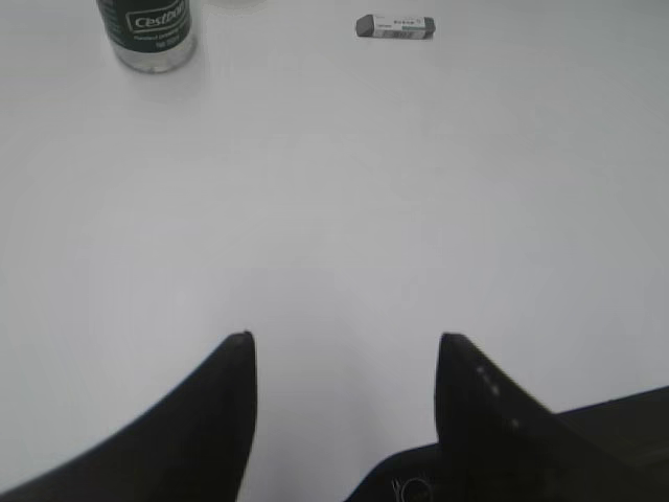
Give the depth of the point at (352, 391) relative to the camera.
approximately 12.8 in

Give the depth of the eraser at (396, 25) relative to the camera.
approximately 16.7 in

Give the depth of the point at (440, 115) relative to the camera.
approximately 16.3 in

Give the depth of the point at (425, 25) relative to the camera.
approximately 16.9 in

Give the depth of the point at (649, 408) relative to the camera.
approximately 14.2 in

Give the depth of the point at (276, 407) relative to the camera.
approximately 12.4 in

